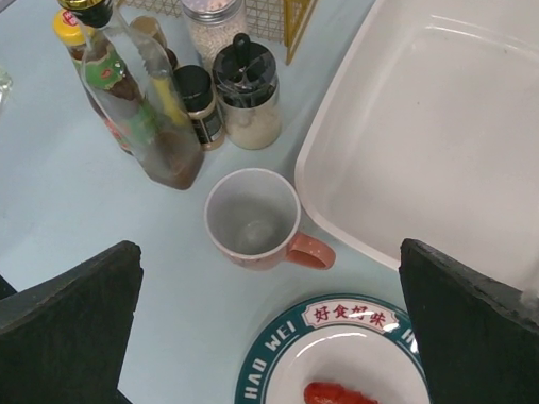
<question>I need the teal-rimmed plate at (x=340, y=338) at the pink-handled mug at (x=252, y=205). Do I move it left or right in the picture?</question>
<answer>left</answer>
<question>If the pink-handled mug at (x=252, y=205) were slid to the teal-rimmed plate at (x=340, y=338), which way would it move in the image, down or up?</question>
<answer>down</answer>
